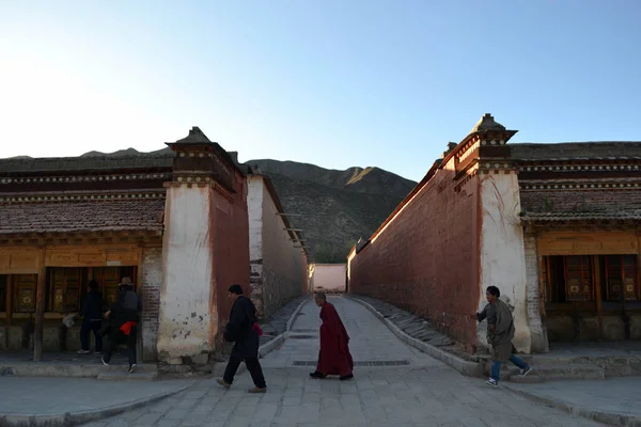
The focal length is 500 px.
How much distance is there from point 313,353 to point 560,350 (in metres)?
4.92

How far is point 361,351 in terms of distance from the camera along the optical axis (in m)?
11.3

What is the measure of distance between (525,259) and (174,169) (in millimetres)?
6603

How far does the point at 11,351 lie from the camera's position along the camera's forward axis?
10.4 metres

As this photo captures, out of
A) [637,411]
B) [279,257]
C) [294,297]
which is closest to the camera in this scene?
[637,411]

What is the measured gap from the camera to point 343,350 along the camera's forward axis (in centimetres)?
833

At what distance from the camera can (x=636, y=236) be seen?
9.68m

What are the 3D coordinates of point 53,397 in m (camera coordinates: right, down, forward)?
(-3.76, 2.60, 7.05)

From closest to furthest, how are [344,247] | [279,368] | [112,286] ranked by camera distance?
1. [279,368]
2. [112,286]
3. [344,247]

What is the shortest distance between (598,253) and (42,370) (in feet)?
34.1

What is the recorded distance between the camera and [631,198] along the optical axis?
10.2m

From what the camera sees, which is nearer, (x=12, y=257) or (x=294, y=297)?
(x=12, y=257)

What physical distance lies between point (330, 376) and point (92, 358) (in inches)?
184

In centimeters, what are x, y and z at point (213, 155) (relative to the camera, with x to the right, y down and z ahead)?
(-202, -110, 941)

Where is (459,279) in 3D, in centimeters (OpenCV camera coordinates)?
(280, 132, 1002)

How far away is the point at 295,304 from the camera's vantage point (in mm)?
23938

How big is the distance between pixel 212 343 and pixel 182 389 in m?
1.17

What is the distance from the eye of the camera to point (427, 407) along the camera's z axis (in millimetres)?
6520

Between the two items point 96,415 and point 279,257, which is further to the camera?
point 279,257

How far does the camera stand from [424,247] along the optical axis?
46.5 feet

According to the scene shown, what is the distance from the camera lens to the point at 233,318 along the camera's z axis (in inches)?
295

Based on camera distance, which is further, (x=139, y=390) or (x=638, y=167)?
(x=638, y=167)

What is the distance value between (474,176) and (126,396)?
22.4 feet
